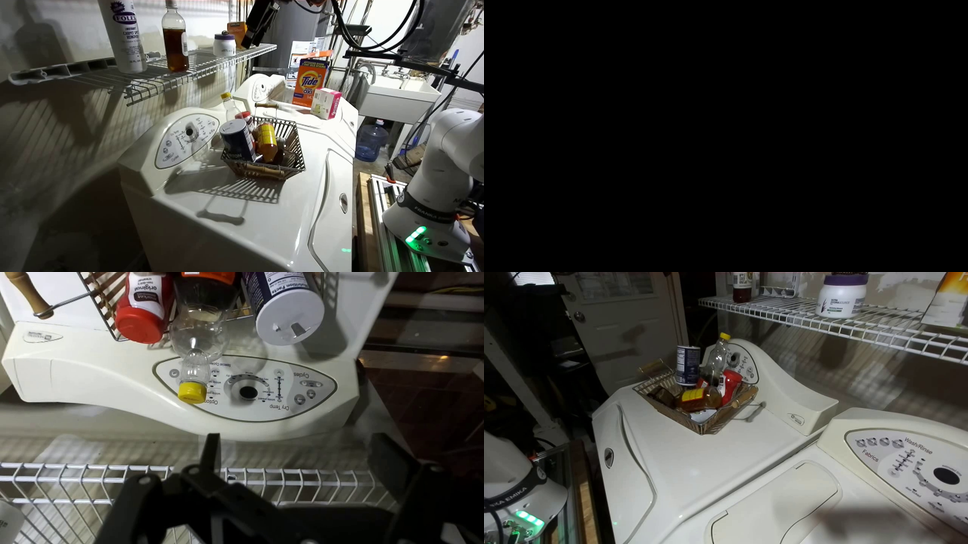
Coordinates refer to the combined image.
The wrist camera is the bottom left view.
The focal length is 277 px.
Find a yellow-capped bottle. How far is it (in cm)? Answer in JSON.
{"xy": [192, 392], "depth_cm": 34.2}
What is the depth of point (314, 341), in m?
0.580
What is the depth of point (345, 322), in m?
0.551
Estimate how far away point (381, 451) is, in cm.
14.5
